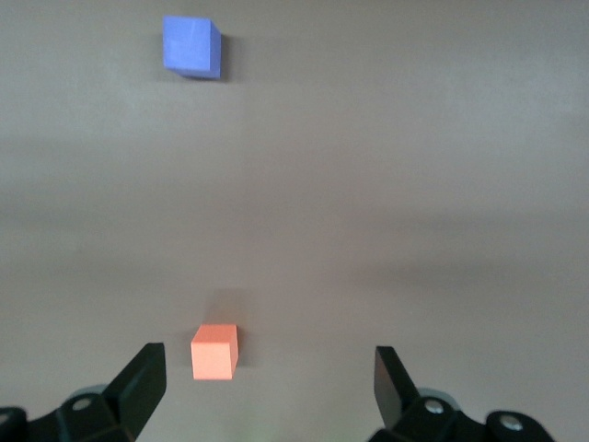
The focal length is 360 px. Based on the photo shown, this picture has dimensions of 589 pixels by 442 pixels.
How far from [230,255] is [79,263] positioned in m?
0.248

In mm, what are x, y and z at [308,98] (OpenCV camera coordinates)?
(17, -181, 517)

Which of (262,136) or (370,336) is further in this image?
(370,336)

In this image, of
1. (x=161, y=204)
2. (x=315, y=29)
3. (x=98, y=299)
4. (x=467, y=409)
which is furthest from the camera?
(x=467, y=409)

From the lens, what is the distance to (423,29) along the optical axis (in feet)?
1.626

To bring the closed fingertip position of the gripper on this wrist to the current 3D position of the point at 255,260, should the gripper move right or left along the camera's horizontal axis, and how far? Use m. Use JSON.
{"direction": "left", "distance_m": 0.056}

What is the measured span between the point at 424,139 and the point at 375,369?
17.46 inches

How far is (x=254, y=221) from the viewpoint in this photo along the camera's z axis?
1.835 ft

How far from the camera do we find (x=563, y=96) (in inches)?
20.29

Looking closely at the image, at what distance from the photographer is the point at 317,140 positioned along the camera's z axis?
53.1 cm

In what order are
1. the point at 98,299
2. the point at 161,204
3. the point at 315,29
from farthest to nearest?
the point at 98,299 → the point at 161,204 → the point at 315,29

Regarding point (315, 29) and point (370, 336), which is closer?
point (315, 29)

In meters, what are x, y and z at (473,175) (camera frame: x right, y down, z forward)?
(0.270, -0.072, 0.542)

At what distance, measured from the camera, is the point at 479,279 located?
580 mm

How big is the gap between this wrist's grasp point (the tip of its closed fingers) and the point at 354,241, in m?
0.416

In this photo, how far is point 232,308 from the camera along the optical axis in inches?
23.36

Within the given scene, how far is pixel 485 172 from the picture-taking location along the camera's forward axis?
541 millimetres

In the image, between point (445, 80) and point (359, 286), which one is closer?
point (445, 80)

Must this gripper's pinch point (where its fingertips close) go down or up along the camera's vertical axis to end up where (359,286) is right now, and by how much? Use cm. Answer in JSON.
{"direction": "down", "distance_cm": 4.6}

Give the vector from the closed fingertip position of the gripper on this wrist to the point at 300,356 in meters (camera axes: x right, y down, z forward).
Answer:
(0.017, 0.172, 0.450)

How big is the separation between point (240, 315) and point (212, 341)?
64 mm

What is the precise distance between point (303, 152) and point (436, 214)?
0.753 ft

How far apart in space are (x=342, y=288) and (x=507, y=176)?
1.013ft

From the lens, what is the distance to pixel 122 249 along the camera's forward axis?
570mm

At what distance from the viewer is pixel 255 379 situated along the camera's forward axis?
2.049ft

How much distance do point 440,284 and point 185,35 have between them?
1.718ft

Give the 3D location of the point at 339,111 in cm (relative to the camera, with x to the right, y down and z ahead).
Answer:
(6.2, -16.2, 52.1)
